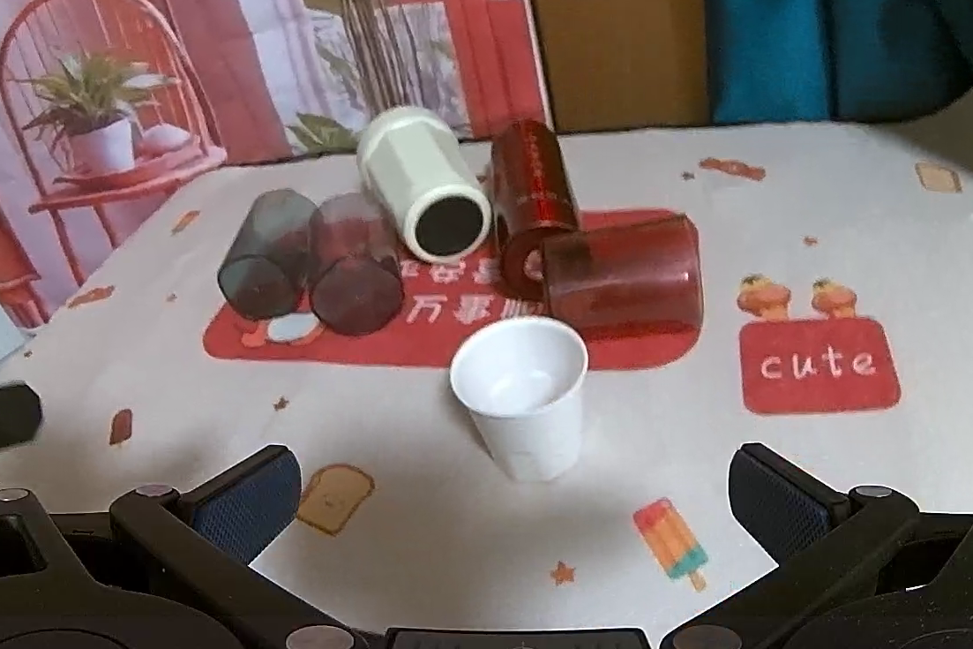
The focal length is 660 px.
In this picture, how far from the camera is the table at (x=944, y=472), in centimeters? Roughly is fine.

27 cm.

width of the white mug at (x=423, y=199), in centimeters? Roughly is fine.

It measures about 7 cm.

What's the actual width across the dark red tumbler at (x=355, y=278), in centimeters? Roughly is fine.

It measures about 6 cm.

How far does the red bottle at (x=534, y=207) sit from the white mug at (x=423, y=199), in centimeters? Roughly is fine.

Estimated: 8 cm.

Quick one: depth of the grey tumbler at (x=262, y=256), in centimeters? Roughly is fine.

Maybe 45 cm.

